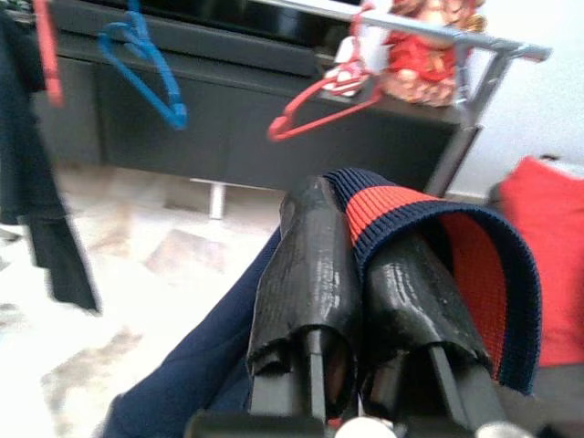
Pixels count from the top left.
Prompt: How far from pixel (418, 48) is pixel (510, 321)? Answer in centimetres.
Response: My estimate is 128.1 cm.

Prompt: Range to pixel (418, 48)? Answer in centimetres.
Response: The depth is 117.5 cm.

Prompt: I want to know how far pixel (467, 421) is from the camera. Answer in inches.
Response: Maybe 2.4 in.

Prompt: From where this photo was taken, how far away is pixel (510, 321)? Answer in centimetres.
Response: The depth is 7.1 cm.

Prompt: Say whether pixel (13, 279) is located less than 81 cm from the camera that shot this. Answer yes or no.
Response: No.

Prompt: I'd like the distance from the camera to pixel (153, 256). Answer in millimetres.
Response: Its depth is about 1202 mm.

